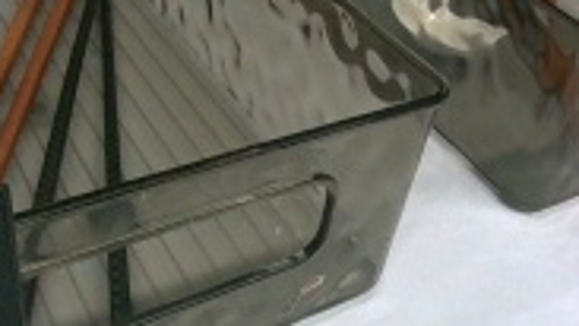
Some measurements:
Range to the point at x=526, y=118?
around 24.4 cm

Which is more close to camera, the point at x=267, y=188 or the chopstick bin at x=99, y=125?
the point at x=267, y=188

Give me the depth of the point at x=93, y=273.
around 21.1 cm

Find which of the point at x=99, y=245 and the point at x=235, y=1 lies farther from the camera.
the point at x=235, y=1

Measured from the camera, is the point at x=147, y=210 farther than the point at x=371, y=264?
no

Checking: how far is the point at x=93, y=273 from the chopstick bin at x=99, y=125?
around 7.7 cm

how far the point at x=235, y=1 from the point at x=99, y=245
around 14.7 cm

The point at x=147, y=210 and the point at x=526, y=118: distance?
around 15.4 cm

